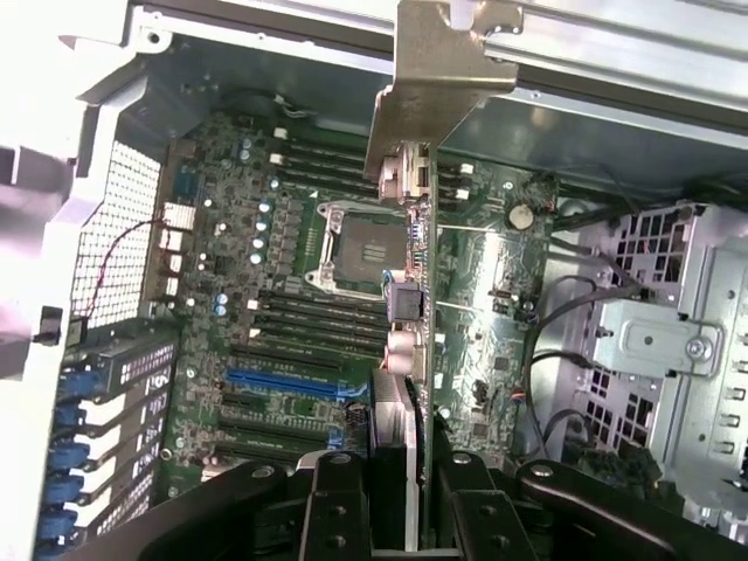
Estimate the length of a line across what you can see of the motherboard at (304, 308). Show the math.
Actual size ≈ 29.3 cm
Edges: (168, 306), (534, 313)
Size in the image = √((534 - 168)² + (313 - 306)²) = 366 px
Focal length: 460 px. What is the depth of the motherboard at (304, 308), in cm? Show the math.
Depth = focal length × actual size / size in the image = 460 × 29.3 / 366 = 36.8 cm
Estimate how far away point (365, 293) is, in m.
0.373
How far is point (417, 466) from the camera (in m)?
0.116
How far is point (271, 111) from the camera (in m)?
0.346
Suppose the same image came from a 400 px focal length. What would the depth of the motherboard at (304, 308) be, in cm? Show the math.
Depth = focal length × actual size / size in the image = 400 × 29.3 / 366 = 32.0 cm
